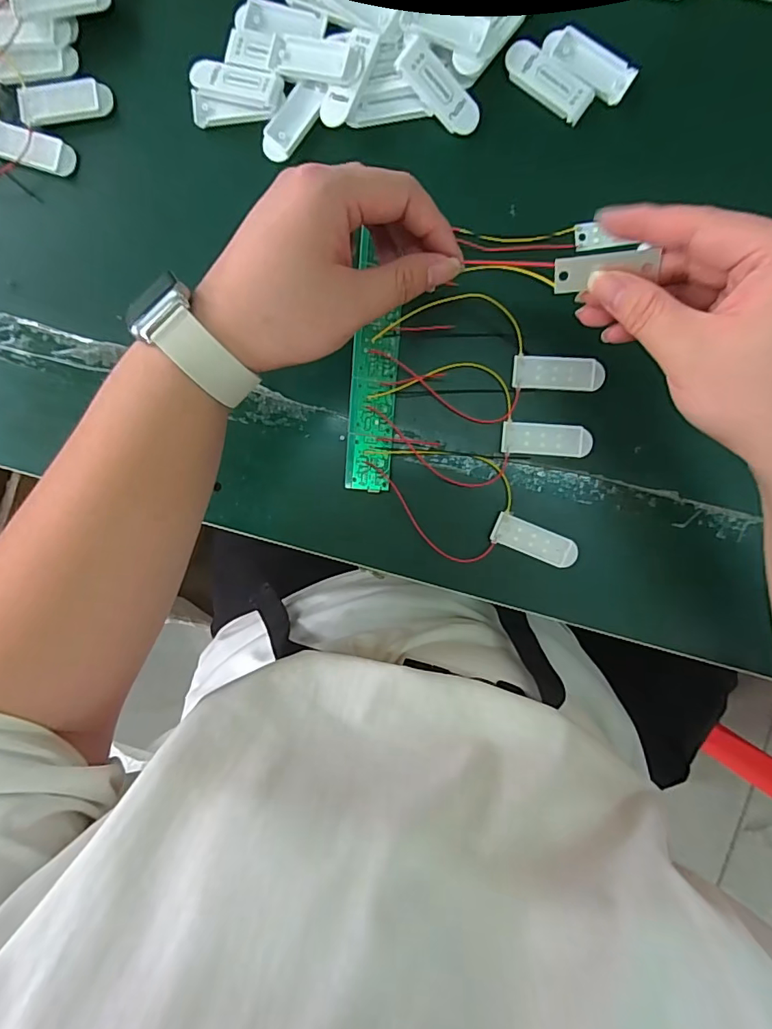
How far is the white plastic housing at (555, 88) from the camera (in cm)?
30.4
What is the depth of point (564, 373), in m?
0.317
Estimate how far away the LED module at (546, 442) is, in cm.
32.5
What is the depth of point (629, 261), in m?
0.237
